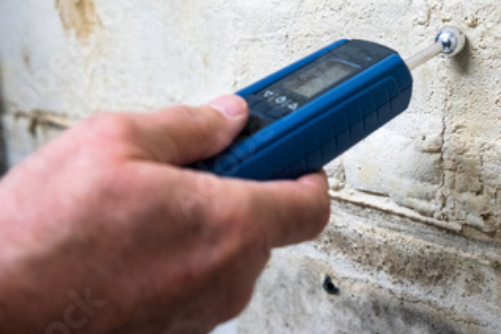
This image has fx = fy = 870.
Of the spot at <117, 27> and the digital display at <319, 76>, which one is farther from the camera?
The spot at <117, 27>, I'd say.
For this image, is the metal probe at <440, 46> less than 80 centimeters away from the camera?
yes
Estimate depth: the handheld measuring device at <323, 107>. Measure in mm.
Somewhere near 480 millimeters.
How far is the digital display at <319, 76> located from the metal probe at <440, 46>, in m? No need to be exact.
Just about 0.09 meters.
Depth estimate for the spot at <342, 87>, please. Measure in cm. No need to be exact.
Its depth is about 49 centimeters.
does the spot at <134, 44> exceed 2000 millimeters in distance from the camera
no
